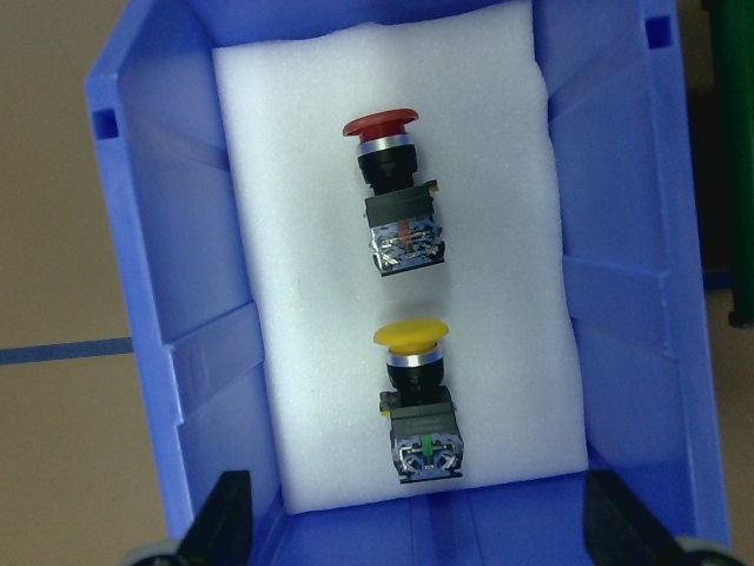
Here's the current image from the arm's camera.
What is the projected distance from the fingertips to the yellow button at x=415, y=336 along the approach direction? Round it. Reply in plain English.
The along-axis distance from the fingertips to the yellow button at x=415, y=336 works out to 11 cm.
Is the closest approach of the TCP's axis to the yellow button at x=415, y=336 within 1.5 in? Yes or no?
yes
